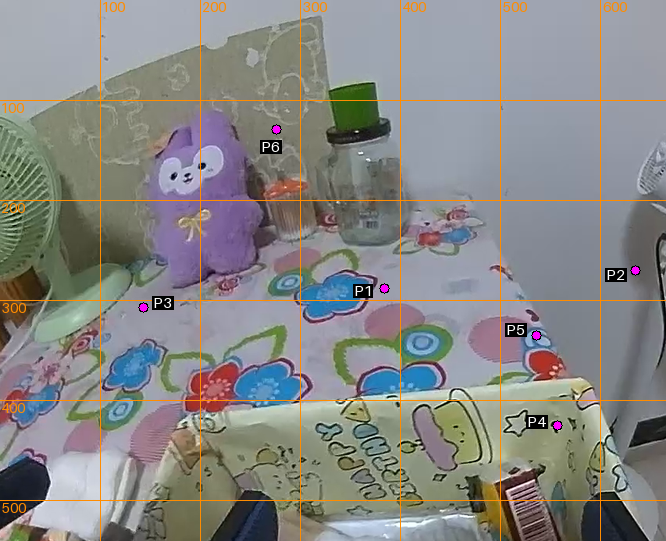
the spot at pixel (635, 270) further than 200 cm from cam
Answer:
Nope.
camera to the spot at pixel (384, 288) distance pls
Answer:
47.3 cm.
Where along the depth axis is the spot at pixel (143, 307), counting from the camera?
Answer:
57.2 cm.
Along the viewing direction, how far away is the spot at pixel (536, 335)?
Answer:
36.4 cm.
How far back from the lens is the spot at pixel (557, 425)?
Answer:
19.2 cm.
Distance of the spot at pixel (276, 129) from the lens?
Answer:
64.8 cm.
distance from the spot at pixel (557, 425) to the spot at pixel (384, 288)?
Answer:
29.0 cm.
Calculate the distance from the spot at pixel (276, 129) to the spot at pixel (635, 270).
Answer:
63.1 cm.
